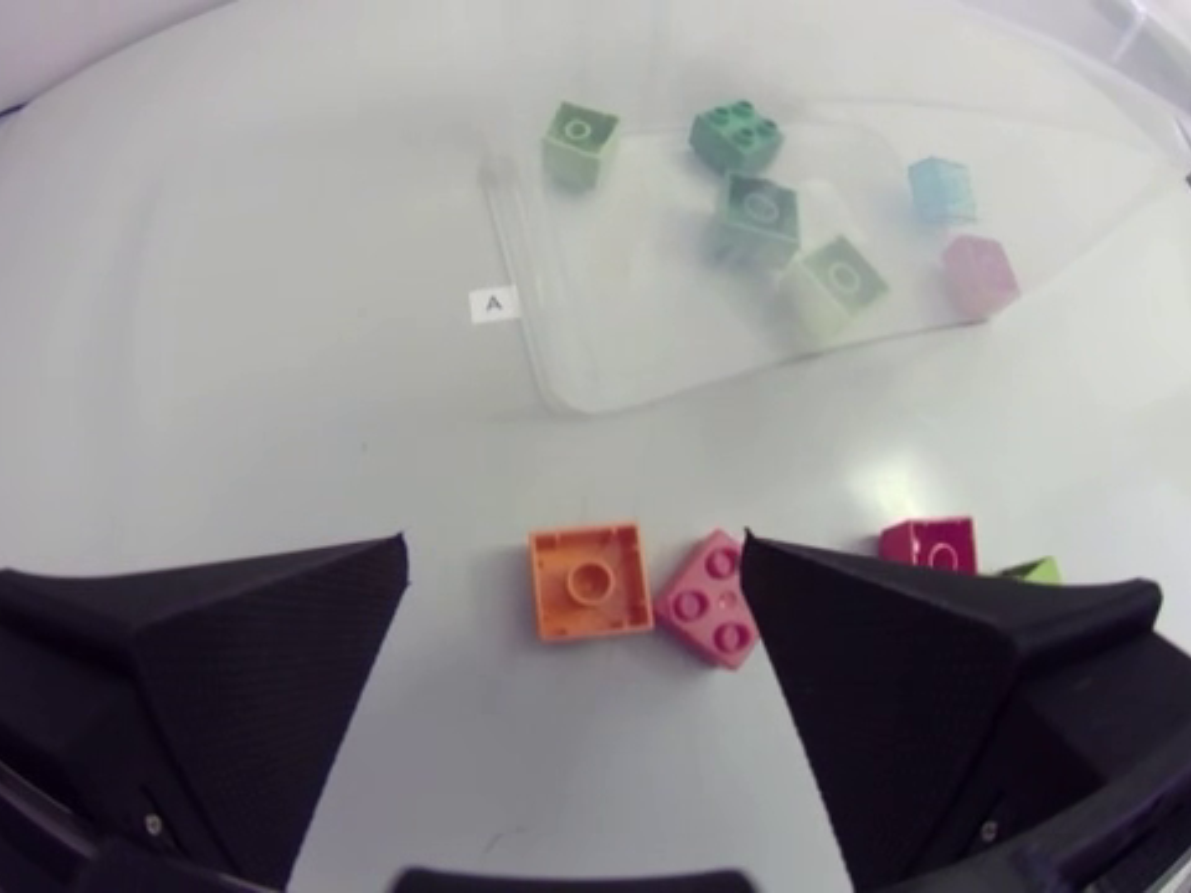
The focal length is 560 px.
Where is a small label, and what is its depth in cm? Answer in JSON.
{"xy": [492, 301], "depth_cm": 20.9}
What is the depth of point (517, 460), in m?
0.185
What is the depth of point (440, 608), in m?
0.165
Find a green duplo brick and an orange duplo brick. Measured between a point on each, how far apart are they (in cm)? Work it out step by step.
Green duplo brick: at (758, 207), depth ≈ 20.2 cm
Orange duplo brick: at (586, 561), depth ≈ 15.5 cm
Difference across the image ≈ 14.0 cm
Depth difference = 20.2 - 15.5 = 4.7 cm
Total distance = sqrt(difference across the image^2 + depth difference^2) = sqrt(14.0^2 + 4.7^2) = 14.8 cm
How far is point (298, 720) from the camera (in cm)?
6.4
